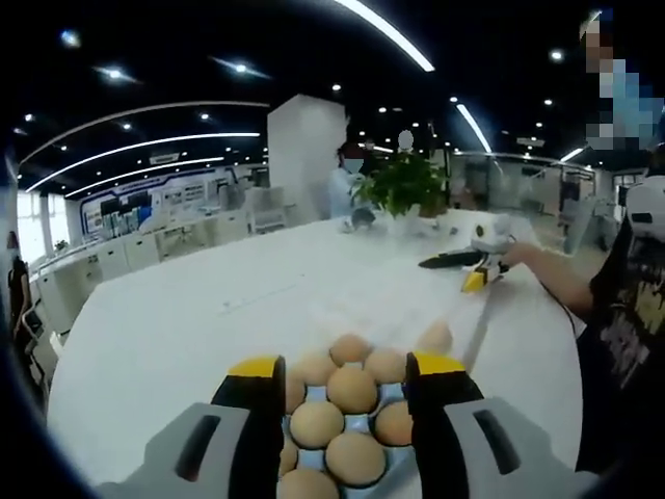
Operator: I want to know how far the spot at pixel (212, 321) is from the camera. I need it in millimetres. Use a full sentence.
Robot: Looking through the camera, the spot at pixel (212, 321) is about 339mm away.
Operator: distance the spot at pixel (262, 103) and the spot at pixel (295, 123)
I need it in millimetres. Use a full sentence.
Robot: The direct distance between the spot at pixel (262, 103) and the spot at pixel (295, 123) works out to 1025mm.
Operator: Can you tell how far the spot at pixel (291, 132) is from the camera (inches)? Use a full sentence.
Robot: From where the picture was taken, the spot at pixel (291, 132) is about 123.9in away.
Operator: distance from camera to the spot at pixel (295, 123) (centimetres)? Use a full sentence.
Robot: Along the camera's viewing axis, the spot at pixel (295, 123) is 303.6cm out.
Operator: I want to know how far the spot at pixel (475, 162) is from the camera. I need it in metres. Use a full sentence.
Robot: In camera coordinates, the spot at pixel (475, 162) has a depth of 4.647m.
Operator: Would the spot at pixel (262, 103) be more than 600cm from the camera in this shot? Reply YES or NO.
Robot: NO
